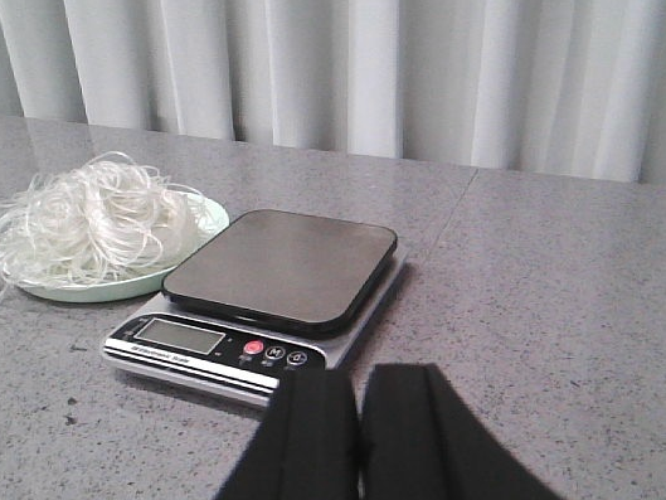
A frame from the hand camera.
For point <311, 330> and point <278, 460>, which is farther from the camera? point <311, 330>
Estimate depth: point <112, 73>. [inches] 34.4 inches
How far is point <156, 131> from me, looking through this camera (inches)? 36.4 inches
What depth does the camera see point <632, 59> at (inches)? 24.6 inches
Point <73, 446> — depth (inches)? 13.7 inches
